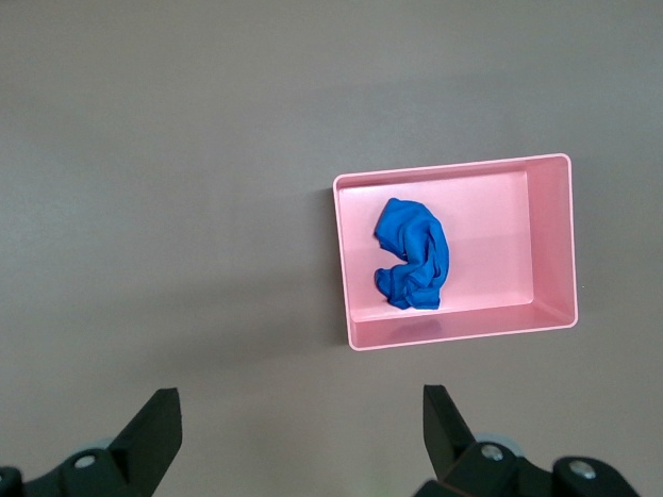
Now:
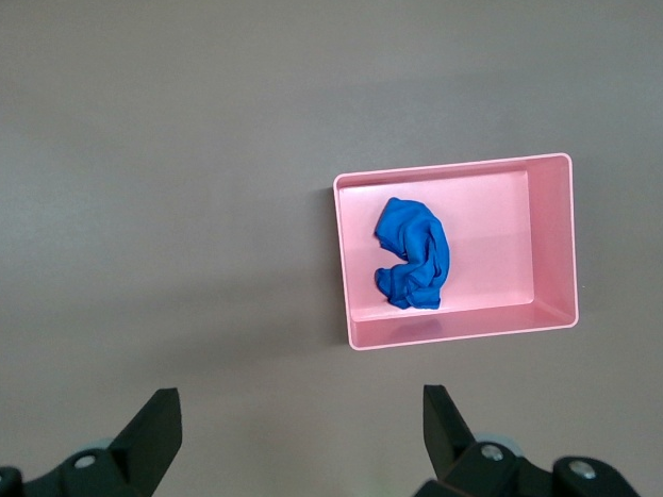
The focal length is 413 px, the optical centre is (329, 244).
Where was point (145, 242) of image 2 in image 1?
[145, 242]
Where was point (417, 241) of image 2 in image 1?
[417, 241]
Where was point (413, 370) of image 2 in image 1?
[413, 370]
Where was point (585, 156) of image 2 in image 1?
[585, 157]
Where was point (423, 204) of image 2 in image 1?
[422, 205]
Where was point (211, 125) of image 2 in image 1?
[210, 125]
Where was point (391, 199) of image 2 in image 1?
[390, 200]
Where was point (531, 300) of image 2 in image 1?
[531, 300]
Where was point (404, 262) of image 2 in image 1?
[404, 262]
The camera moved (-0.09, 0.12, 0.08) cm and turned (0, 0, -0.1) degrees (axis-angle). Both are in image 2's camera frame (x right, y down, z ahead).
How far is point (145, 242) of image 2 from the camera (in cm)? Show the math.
Same point in image 1: (145, 242)
Lens distortion: small
Corrected for the turn = (145, 242) rotated by (0, 0, 0.1) degrees = (145, 242)
Disparity in x = 145 − 145 = 0 px, too small to triangulate
Depth ≈ 64.3 cm
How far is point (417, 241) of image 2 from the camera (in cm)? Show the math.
Same point in image 1: (417, 241)
Lens distortion: small
Corrected for the turn = (417, 241) rotated by (0, 0, 0.1) degrees = (417, 241)
Disparity in x = 417 − 417 = 0 px, too small to triangulate
Depth ≈ 60.6 cm
